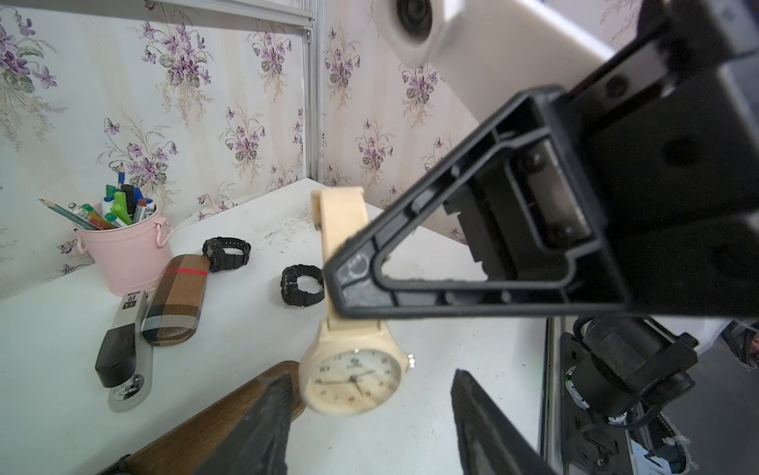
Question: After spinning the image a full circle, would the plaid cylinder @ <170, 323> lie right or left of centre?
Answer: left

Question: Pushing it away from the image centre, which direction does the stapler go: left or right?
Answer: left

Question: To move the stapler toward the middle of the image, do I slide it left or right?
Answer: right

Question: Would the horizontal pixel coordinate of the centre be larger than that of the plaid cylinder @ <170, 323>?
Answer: yes

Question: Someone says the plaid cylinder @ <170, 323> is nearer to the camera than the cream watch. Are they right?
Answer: no

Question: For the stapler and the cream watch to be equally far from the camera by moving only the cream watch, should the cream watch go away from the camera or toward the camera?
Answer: away from the camera

